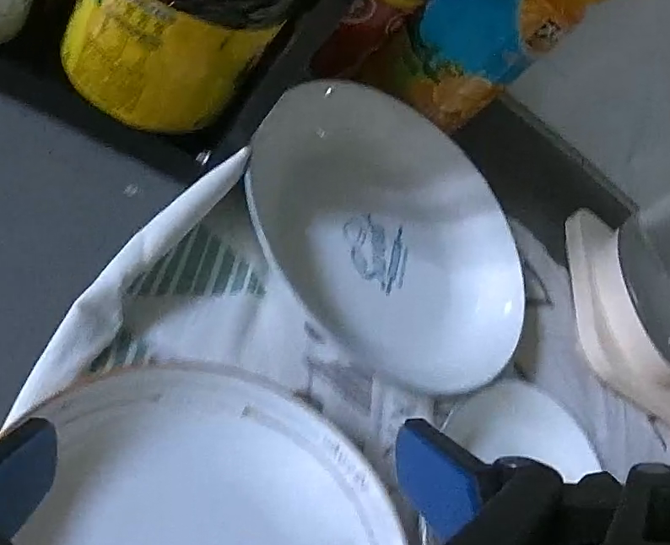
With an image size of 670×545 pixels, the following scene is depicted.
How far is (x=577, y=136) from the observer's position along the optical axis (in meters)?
0.530

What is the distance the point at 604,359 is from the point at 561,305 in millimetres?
55

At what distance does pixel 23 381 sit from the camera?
0.788 feet

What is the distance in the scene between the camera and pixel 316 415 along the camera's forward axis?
272 mm

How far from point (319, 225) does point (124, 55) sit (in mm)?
152

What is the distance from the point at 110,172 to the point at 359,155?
0.165 meters

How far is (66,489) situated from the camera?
0.713ft

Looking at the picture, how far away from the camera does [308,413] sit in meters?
0.270

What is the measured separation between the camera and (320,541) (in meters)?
0.265

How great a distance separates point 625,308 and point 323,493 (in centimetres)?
31.5

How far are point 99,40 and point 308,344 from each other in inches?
7.25

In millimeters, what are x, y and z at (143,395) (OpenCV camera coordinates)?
(-75, 49, 241)

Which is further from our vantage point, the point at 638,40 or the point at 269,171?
the point at 638,40

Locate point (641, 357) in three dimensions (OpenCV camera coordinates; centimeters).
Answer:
(25.1, 6.6, 46.6)

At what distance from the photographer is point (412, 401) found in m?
0.351

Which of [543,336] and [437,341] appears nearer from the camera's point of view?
[437,341]

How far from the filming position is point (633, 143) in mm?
522

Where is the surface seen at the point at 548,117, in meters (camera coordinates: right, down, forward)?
(0.190, -0.133, 0.520)

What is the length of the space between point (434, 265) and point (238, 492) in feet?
0.693

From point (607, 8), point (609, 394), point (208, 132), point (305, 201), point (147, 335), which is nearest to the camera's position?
point (147, 335)

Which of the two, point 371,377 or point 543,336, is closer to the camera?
point 371,377

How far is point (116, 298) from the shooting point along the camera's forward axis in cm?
25.9

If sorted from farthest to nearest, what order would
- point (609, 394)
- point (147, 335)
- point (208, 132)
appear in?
1. point (609, 394)
2. point (208, 132)
3. point (147, 335)
